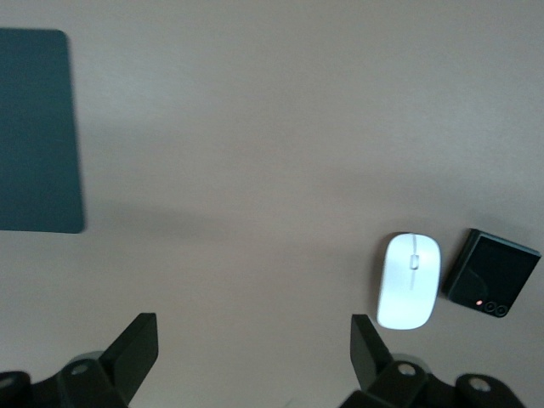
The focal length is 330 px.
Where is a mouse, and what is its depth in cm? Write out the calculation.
Location: (410, 276)
Edge pixels: (381, 278), (438, 285)
Apparent size = sqrt((438 - 381)^2 + (285 - 278)^2) = 57 px
Physical size ≈ 5.9 cm
Depth = focal length * physical size / apparent size = 330 * 5.9 / 57 = 34.2 cm
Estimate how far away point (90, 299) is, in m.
0.381
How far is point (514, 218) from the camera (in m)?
0.349
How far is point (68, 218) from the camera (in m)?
0.361
